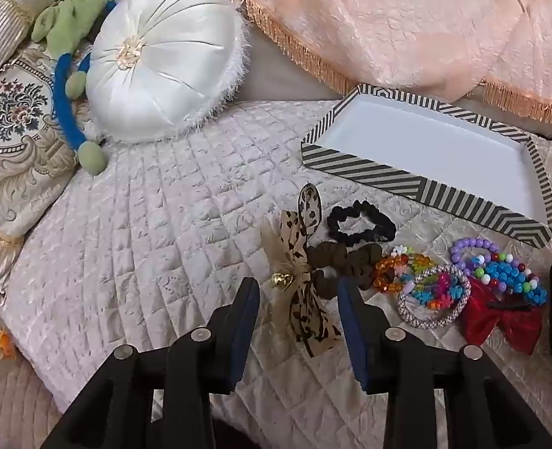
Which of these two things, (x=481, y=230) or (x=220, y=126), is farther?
(x=220, y=126)

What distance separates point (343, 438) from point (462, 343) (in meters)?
0.12

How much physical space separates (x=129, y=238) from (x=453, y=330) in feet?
1.18

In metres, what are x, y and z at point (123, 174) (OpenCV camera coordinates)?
(-0.272, -0.085, 0.407)

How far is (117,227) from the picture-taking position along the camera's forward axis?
1.036ft

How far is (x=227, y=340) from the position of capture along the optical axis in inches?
3.11

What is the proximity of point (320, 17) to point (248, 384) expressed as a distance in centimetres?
51.4

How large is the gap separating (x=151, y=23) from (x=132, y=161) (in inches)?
10.54

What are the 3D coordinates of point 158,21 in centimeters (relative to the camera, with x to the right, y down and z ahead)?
(-22.6, -36.3, 34.2)

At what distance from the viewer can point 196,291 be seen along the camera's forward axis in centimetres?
23.8

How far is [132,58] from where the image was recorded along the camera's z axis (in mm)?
375

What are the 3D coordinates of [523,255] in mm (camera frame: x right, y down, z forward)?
(269, 38, 194)

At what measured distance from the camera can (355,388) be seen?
161 millimetres

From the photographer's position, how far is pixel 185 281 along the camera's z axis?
0.808ft

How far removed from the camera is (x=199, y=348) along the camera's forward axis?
7.3 cm

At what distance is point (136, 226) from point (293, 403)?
10.77 inches

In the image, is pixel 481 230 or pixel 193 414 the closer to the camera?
pixel 193 414

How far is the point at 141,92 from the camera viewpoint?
38.9 cm

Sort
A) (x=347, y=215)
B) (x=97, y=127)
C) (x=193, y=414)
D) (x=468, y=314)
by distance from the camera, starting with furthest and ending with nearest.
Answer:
(x=97, y=127)
(x=347, y=215)
(x=468, y=314)
(x=193, y=414)

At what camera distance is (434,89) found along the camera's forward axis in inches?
14.33

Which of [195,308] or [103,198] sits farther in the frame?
[103,198]

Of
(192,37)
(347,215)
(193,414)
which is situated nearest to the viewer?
(193,414)

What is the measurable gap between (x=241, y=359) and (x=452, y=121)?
45.4 cm
